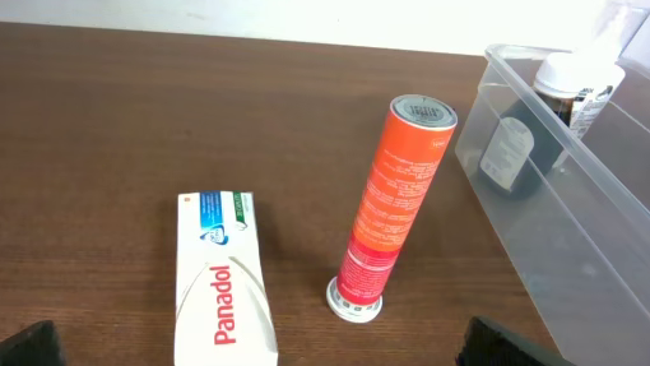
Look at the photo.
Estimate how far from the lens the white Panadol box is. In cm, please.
22.8 cm from the camera.
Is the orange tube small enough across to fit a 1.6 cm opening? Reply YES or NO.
NO.
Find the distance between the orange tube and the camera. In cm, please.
18.9 cm.
